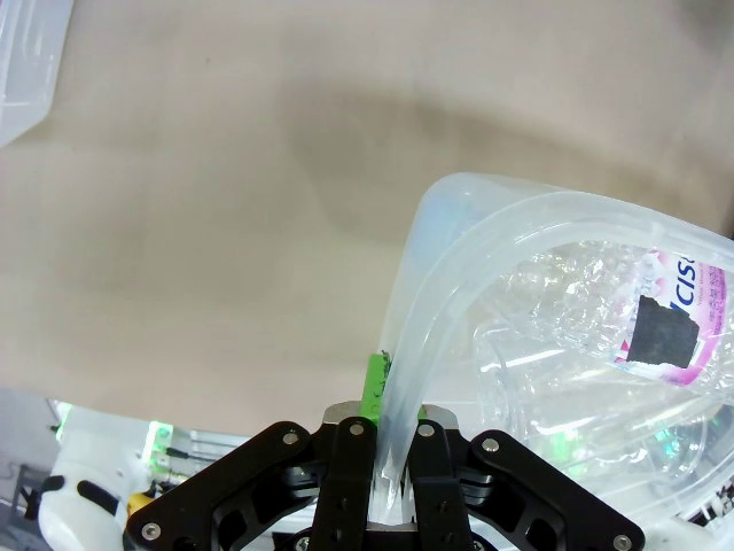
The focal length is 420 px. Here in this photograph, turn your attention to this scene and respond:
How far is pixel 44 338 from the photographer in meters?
0.310

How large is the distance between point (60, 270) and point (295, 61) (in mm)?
253

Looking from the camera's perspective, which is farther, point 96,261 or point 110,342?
point 110,342

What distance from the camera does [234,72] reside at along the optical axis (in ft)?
0.781

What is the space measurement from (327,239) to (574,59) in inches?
9.24

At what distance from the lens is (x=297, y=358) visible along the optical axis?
352 mm

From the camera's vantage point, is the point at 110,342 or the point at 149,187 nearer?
the point at 149,187

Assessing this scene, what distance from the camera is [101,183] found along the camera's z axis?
0.843 ft

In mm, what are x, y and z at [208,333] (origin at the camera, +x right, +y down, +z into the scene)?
(-133, 43, 329)

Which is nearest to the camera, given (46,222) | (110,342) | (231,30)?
(231,30)

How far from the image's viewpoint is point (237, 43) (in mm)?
229

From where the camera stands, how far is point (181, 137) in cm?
25.3

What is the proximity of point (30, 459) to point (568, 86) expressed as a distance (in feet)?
8.740

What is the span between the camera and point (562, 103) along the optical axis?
27.1 centimetres

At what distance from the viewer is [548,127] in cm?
28.0

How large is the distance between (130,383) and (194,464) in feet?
0.920

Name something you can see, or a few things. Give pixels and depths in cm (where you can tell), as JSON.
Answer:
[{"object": "crumpled clear bottle", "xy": [574, 299]}, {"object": "clear tub", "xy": [430, 270]}, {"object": "pink-and-white label", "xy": [677, 316]}, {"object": "beige desk", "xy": [231, 207], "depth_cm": 28.2}]

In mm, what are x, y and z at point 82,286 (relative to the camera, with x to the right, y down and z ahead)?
(-240, 4, 292)
